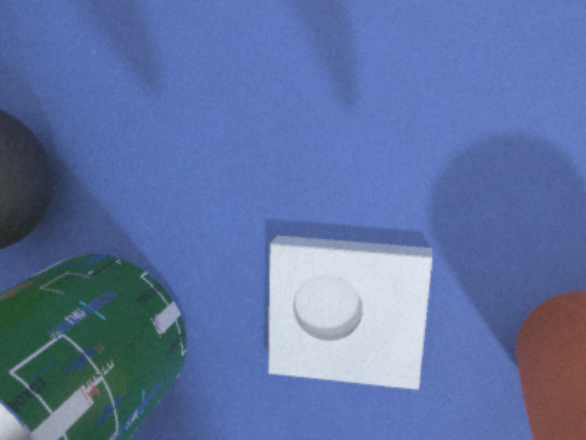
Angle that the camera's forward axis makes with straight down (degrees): 18
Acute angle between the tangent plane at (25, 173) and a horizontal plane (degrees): 78
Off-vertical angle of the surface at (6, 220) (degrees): 27
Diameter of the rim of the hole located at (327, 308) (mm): 28
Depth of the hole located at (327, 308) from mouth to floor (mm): 6
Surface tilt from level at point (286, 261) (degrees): 0
